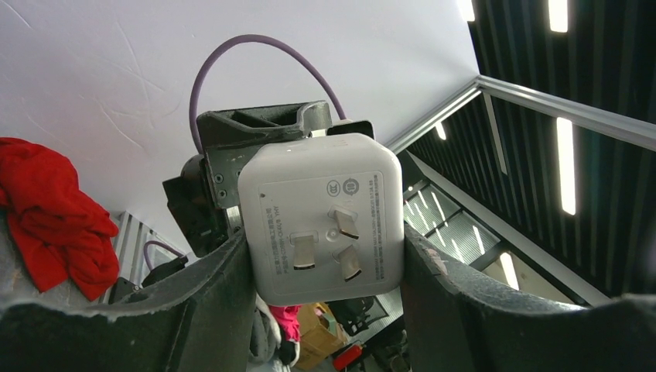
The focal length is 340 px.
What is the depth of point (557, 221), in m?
3.693
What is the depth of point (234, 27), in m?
0.650
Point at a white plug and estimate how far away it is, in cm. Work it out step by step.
Pixel: (322, 193)
Endpoints: (244, 227), (401, 210)
Size in the image = √((401 - 244)² + (227 - 210)²) = 158 px
Actual size ≈ 5.2 cm
Distance from the camera = focal length · actual size / size in the image = 340 · 5.2 / 158 = 11.2 cm
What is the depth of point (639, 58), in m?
2.054
